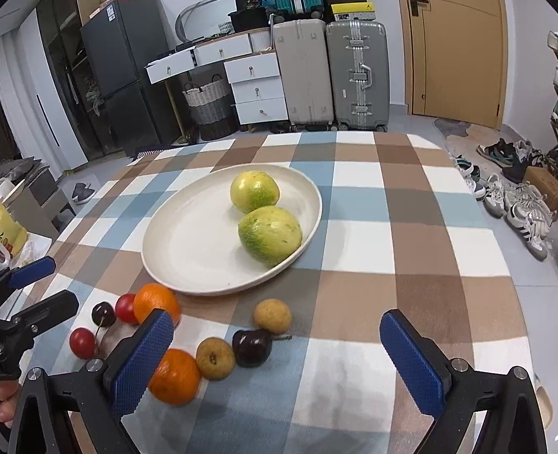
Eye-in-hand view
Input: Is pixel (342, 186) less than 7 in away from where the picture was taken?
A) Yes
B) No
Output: B)
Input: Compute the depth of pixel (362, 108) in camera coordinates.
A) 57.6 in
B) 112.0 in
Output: A)
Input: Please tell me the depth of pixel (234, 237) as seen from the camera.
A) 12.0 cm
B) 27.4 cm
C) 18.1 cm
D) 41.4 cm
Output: B)
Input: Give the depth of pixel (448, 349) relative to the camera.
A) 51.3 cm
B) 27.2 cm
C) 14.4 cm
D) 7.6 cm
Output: C)
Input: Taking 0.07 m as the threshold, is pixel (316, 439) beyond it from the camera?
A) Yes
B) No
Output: A)
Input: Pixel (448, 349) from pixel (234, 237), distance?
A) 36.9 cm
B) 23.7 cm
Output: B)
